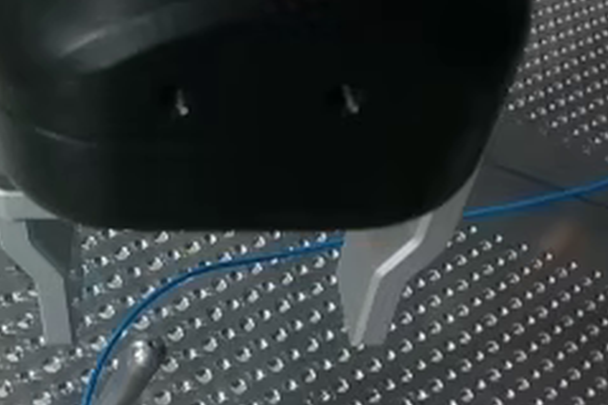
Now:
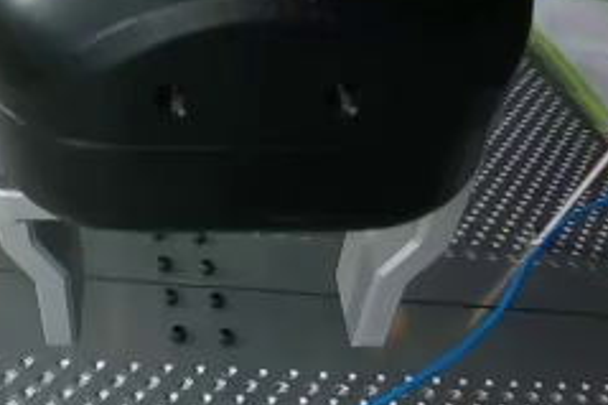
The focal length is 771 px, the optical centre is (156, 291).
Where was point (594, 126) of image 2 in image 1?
out of view
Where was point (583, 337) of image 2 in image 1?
out of view
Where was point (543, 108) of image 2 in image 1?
out of view
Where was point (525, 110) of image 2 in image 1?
out of view
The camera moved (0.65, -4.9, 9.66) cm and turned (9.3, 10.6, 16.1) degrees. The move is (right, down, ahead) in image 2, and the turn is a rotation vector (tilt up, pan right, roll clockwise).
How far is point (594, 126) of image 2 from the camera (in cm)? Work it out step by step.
In image 1: out of view, so can't triangulate
Depth ≈ 83.5 cm
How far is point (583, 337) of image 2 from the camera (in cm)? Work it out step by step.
In image 1: out of view, so can't triangulate
Depth ≈ 56.7 cm
